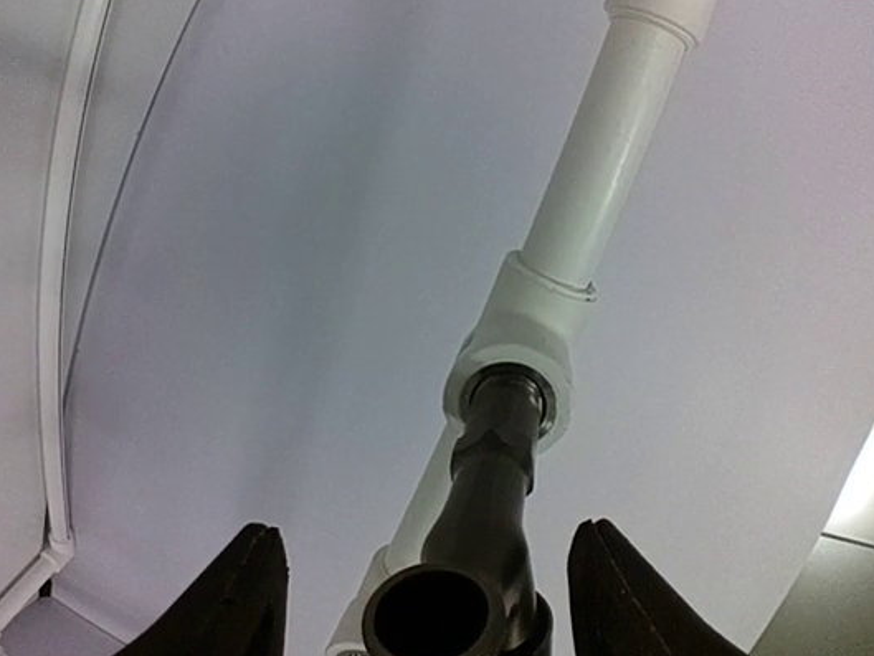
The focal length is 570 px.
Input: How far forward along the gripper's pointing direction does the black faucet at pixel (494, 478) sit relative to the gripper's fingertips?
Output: Something like 20mm.
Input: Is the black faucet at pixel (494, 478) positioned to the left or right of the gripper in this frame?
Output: right
